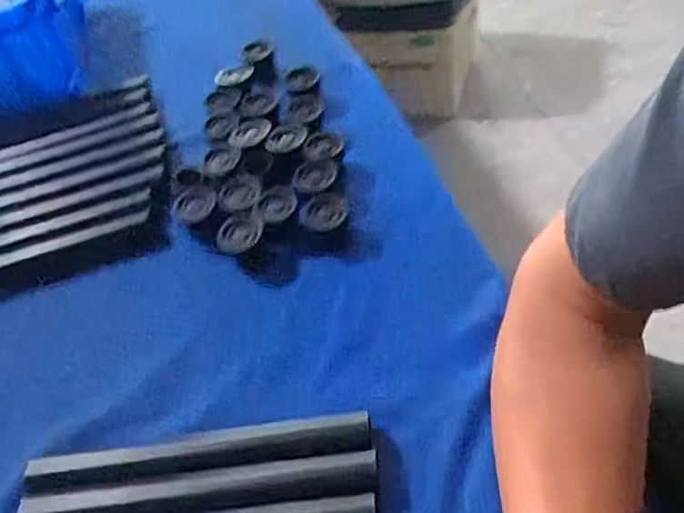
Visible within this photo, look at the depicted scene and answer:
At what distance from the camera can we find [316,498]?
0.35 meters

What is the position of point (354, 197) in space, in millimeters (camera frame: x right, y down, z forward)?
(10, -47, 490)

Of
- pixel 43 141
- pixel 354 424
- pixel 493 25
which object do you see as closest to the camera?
pixel 354 424

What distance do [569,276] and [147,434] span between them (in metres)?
0.30

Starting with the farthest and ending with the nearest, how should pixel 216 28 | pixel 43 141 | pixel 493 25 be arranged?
pixel 493 25 > pixel 216 28 > pixel 43 141

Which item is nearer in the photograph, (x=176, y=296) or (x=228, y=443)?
(x=228, y=443)

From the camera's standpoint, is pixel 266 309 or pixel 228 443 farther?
pixel 266 309

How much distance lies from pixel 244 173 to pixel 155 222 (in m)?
0.08

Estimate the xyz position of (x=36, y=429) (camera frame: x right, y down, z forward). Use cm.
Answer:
(-22.1, 12.6, 44.2)

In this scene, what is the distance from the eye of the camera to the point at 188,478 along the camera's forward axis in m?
0.37

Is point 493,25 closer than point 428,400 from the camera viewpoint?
No

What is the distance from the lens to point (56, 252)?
0.51 meters

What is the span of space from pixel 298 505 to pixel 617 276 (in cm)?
21.7

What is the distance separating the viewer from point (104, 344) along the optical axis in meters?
0.47

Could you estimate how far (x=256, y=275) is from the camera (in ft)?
1.56

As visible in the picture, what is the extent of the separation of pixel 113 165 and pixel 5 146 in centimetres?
13.2

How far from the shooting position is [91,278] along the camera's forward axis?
0.51m

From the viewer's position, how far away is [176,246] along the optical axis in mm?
499

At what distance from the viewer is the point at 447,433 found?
0.37 meters

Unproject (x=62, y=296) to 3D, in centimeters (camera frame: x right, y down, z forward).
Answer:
(-23.1, 3.3, 50.3)

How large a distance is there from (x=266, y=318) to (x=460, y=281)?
5.77 inches

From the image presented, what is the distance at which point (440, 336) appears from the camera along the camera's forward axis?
42.2 centimetres

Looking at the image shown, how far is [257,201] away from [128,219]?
117 millimetres
